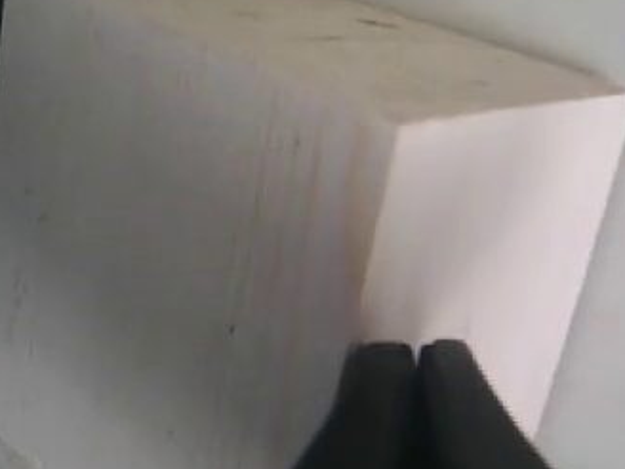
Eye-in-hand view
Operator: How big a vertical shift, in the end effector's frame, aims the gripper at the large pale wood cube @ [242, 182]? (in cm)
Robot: up 2.6 cm
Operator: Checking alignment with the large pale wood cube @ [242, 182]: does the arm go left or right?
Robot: left
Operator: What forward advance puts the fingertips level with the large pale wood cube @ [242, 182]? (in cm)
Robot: 1.4 cm
